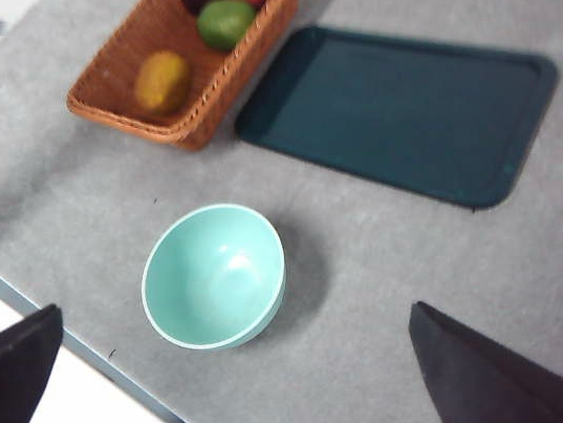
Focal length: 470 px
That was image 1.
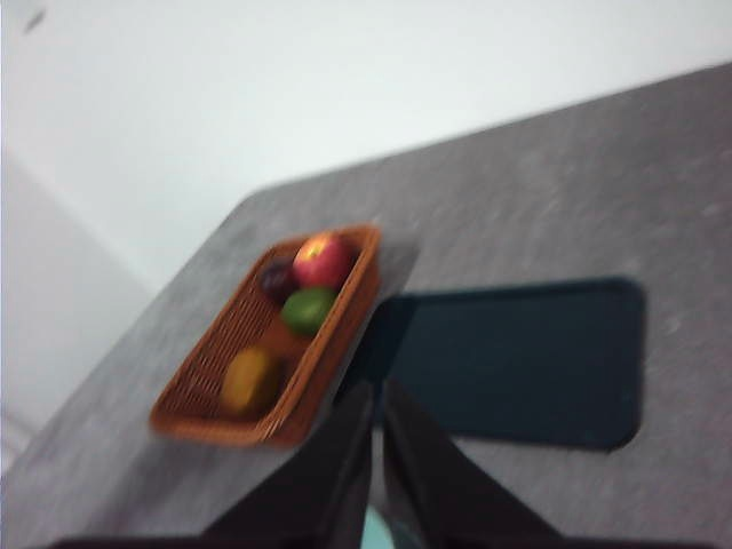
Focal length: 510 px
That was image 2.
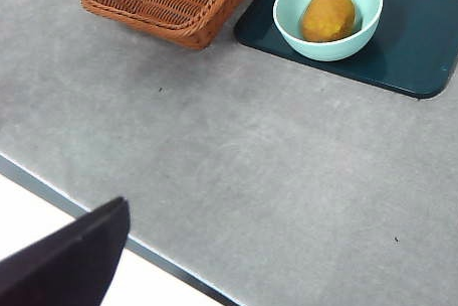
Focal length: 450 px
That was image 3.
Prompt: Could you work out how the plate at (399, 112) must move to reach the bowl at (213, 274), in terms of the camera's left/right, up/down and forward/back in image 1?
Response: left 17.4cm, then down 14.9cm, then back 2.0cm

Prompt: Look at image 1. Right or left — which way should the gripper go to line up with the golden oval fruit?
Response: left

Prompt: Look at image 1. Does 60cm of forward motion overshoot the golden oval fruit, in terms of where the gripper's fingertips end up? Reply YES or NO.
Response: YES

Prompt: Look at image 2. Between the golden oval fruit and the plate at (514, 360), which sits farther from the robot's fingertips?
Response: the golden oval fruit

